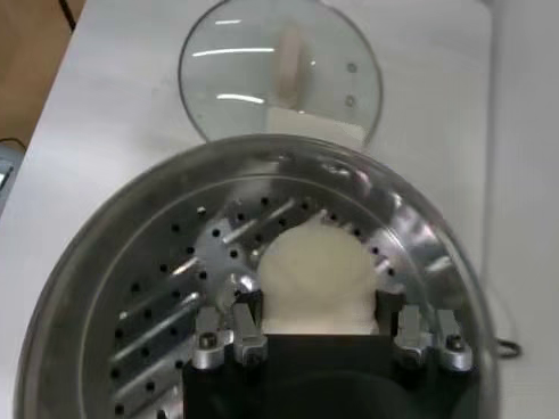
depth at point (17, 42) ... 51.3 inches
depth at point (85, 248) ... 9.4 inches
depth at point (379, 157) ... 20.1 inches
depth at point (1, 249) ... 16.9 inches
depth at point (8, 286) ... 16.6 inches
